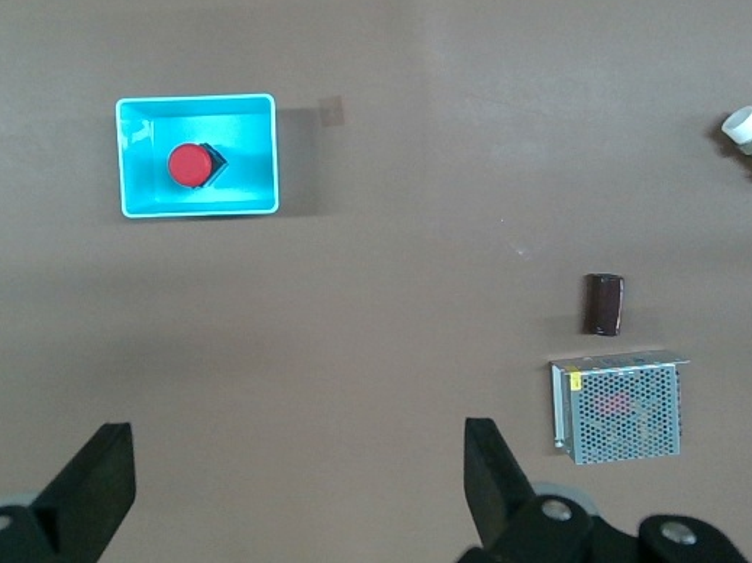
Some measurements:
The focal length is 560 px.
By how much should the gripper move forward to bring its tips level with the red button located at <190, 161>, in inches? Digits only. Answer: 13.5
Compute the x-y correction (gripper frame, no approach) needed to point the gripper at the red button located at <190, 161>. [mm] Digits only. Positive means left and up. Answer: 121, 86
